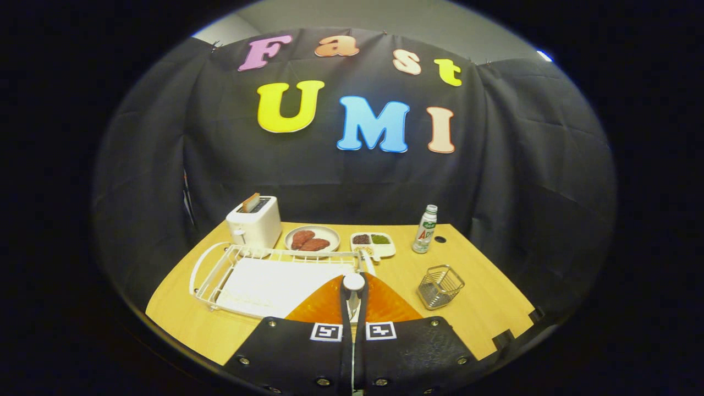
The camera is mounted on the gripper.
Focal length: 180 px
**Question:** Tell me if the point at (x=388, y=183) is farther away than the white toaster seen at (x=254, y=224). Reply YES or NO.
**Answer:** YES

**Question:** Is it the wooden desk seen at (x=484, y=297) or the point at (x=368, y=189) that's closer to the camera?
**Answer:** the wooden desk seen at (x=484, y=297)

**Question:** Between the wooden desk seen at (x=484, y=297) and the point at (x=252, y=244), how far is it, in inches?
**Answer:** about 26.8 in

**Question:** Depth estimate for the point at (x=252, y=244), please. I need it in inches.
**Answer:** about 17.4 in

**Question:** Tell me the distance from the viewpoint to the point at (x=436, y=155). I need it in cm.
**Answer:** about 88.1 cm

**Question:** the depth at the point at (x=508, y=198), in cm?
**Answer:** about 71.3 cm

